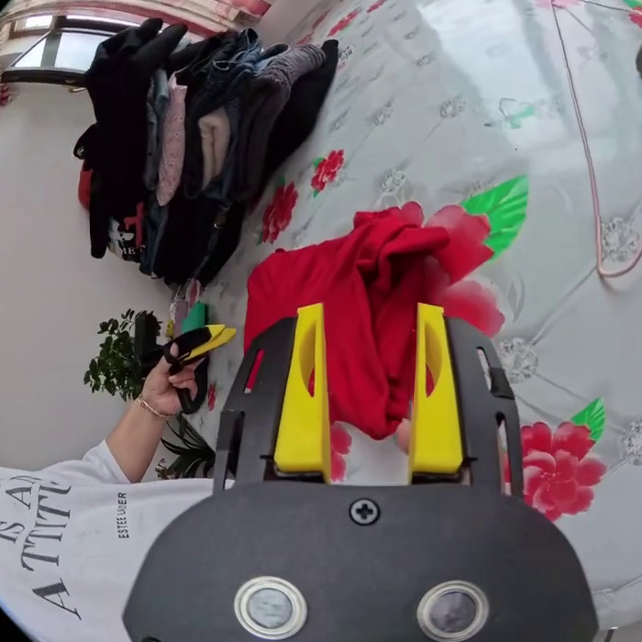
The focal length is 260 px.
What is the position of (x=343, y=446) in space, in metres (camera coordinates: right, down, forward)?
(0.023, 0.142, 0.272)

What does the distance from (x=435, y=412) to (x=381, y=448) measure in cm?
19.5

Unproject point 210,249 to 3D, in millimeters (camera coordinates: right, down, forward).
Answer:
(-336, -211, 722)

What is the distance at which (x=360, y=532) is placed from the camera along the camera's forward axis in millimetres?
41

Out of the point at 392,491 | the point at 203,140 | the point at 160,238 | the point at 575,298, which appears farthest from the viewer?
the point at 160,238

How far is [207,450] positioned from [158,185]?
131.3cm

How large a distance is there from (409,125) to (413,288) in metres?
0.221

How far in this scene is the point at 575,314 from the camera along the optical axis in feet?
0.379

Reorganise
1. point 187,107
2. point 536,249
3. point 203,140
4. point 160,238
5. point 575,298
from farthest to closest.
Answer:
point 160,238 > point 203,140 > point 187,107 > point 536,249 > point 575,298

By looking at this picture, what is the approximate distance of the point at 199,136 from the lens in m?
0.420

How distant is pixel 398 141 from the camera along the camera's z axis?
0.263m

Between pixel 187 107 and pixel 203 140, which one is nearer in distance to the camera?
pixel 187 107

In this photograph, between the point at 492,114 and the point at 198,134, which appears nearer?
the point at 492,114

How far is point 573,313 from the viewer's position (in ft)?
0.382

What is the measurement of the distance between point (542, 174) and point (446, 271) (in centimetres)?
11.9

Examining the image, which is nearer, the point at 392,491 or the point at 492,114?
the point at 392,491

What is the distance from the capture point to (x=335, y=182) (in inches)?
13.96

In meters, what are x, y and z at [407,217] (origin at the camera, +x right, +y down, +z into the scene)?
(0.088, -0.106, 0.241)

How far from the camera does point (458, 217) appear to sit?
19.5 cm

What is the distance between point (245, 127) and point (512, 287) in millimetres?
549

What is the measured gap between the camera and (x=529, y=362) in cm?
13.8

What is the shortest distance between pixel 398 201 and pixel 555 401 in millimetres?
239

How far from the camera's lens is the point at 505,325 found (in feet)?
0.510
